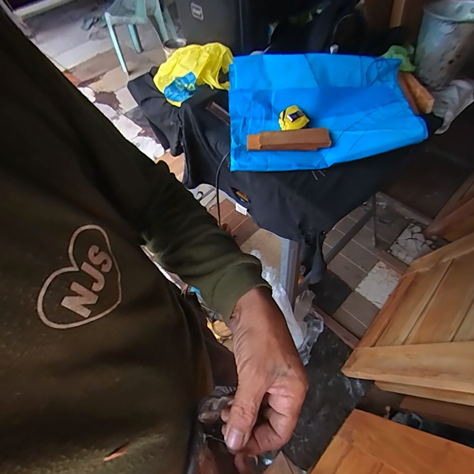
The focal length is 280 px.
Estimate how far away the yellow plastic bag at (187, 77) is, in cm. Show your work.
Endpoints: (154, 83), (233, 57)
Physical span: about 21.6 cm
Span in pixels = sqrt((233 - 154)^2 + (83 - 57)^2) = 83 px
Distance = focal length * physical span / span in pixels = 280 * 21.6 / 83 = 72.9 cm
